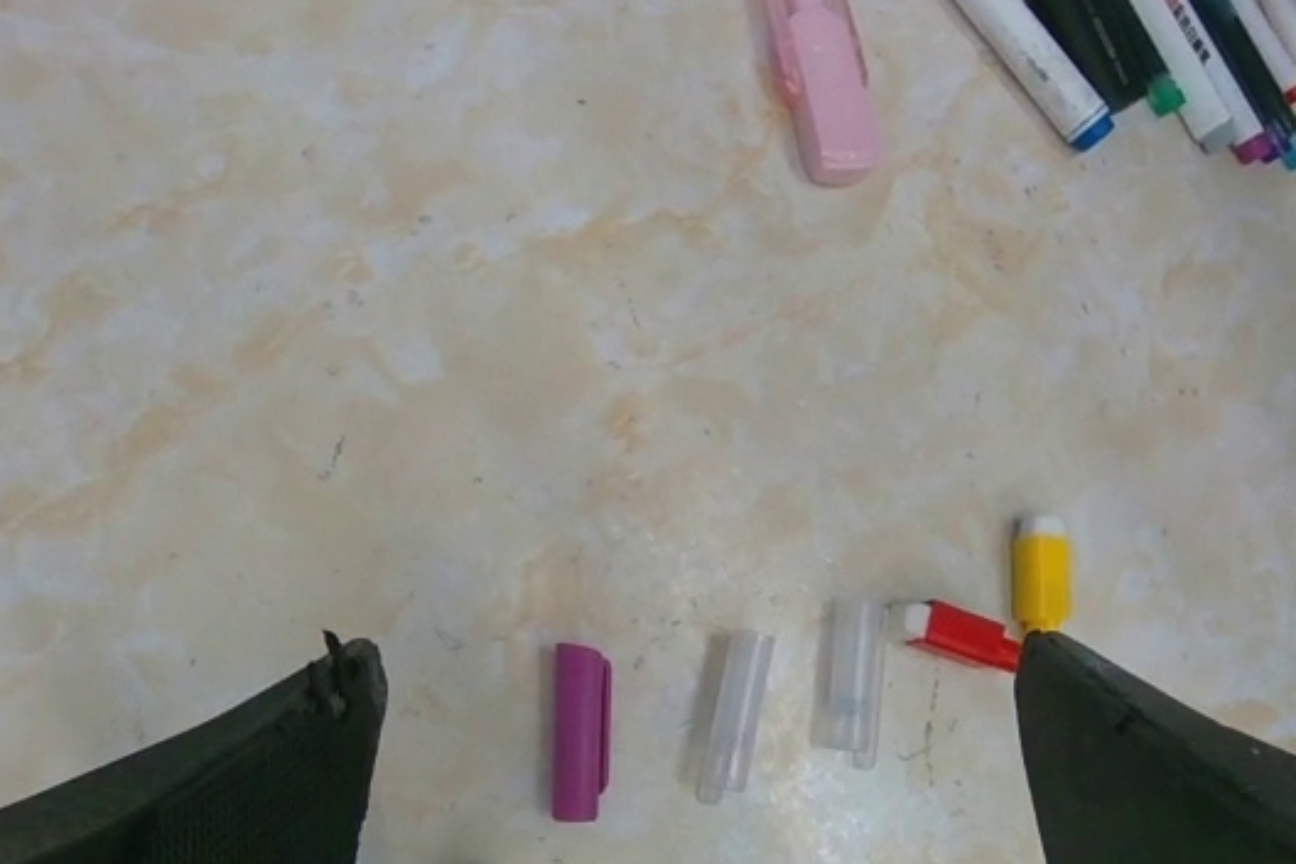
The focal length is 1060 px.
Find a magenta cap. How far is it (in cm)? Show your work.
Position in the image: (578, 663)
Endpoints: (579, 821), (583, 647)
Size in pixels = √((583 - 579)² + (821 - 647)²) = 174 px
True size ≈ 4.1 cm
Distance = focal length · true size / size in pixels = 1060 · 4.1 / 174 = 25.0 cm
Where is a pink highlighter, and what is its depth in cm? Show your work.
Position in the image: (823, 74)
Endpoints: (775, 65), (860, 48)
Size in pixels = √((860 - 775)² + (65 - 48)²) = 87 px
True size ≈ 2.6 cm
Distance = focal length · true size / size in pixels = 1060 · 2.6 / 87 = 31.7 cm
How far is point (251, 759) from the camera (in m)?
0.103
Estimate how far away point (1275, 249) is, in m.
0.369
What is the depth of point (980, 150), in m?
0.334
